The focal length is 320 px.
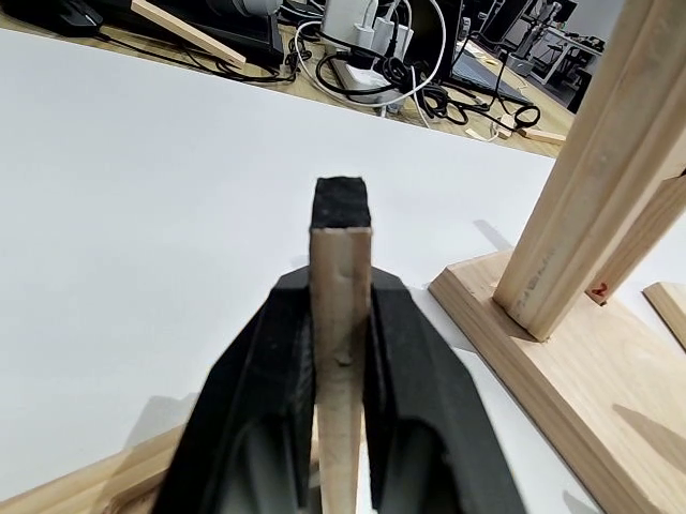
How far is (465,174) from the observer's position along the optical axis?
40.0 centimetres

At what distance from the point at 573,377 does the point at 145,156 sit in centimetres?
32.5

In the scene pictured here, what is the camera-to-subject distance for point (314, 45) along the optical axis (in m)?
0.569

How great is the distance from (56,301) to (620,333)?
34.6cm

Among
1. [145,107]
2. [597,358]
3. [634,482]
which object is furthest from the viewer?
[145,107]

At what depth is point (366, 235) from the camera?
63 millimetres

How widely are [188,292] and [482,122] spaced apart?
62.3 centimetres

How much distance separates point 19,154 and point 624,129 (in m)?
0.338

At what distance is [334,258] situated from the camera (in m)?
0.065

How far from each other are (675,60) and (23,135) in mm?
362

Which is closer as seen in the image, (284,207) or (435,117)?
(284,207)

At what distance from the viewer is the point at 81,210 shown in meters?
0.197

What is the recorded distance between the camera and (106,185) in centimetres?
21.6

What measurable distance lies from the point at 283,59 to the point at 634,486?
0.551 meters

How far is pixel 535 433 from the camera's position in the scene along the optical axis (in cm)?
18.6

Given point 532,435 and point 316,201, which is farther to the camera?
point 532,435

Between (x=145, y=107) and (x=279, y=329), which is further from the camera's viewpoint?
(x=145, y=107)

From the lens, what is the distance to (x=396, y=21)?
0.492 meters

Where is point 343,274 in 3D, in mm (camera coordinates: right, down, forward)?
(1, 2, 66)

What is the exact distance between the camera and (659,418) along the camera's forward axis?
0.188 meters

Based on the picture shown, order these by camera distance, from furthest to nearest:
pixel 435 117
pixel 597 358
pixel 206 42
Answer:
pixel 435 117
pixel 206 42
pixel 597 358

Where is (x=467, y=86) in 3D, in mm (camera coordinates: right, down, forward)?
(277, -391, 709)

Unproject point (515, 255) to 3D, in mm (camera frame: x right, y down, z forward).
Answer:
(101, -6, 189)
